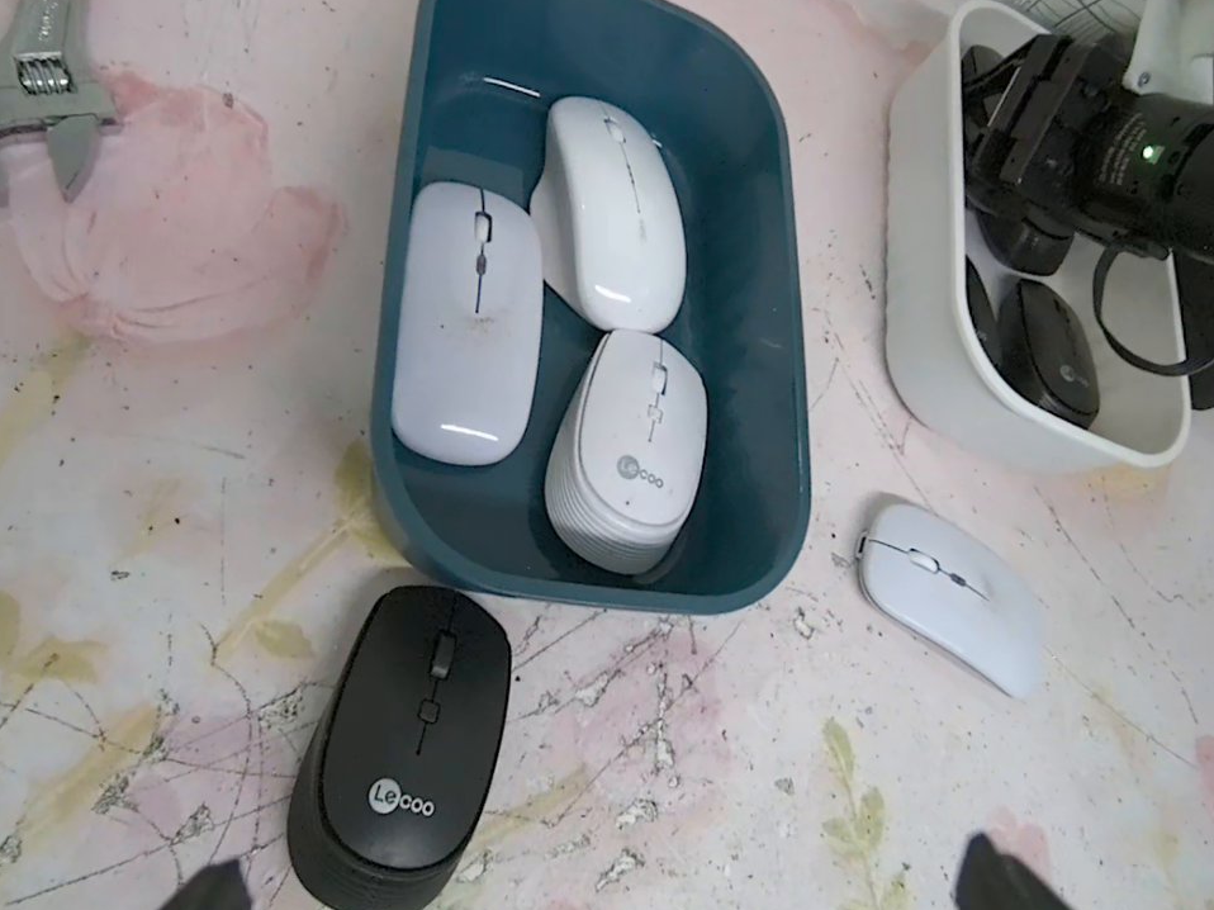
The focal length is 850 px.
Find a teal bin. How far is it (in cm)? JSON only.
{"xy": [529, 33], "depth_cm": 37.1}
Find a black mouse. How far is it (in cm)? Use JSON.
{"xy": [393, 783], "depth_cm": 26.4}
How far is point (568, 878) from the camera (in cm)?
30.8
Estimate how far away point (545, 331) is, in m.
0.369
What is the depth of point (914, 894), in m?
0.367
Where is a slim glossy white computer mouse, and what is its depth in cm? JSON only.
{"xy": [934, 578], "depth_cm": 39.4}
